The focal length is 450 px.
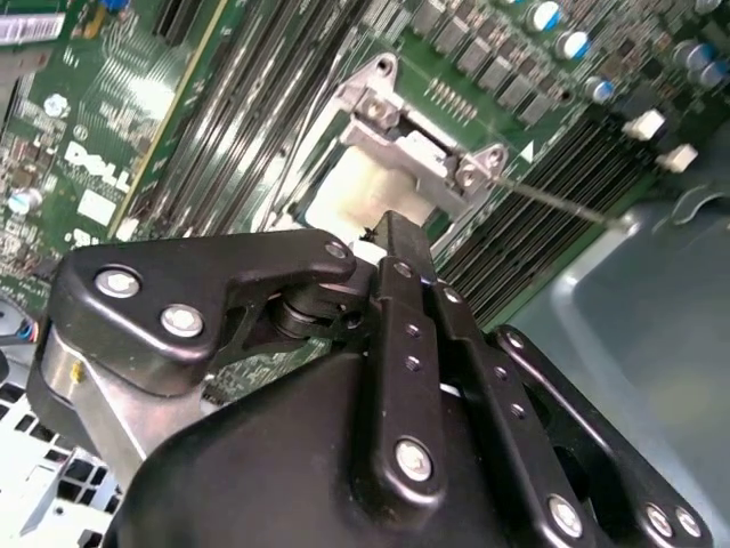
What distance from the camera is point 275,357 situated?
9.28 inches

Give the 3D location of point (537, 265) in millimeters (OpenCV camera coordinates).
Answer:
(79, -3, 204)

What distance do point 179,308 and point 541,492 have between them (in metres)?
0.06

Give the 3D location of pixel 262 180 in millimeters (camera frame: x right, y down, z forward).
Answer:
(-40, -37, 183)

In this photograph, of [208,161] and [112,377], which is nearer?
[112,377]

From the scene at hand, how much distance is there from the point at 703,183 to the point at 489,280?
0.292 feet

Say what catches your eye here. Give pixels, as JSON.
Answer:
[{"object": "thin wire lever", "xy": [559, 200]}]

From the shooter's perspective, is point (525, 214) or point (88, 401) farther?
point (525, 214)

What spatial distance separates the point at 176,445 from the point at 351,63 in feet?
0.47

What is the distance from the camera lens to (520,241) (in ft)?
0.65

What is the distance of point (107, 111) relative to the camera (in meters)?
0.17

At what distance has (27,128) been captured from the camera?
174mm

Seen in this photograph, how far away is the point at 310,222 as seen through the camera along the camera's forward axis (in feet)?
0.61

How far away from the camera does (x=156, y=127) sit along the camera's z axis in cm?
17.4

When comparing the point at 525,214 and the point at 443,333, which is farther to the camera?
the point at 525,214

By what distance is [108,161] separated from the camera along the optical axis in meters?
0.18

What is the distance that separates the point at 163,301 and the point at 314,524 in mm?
40

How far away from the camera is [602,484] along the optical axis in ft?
0.30
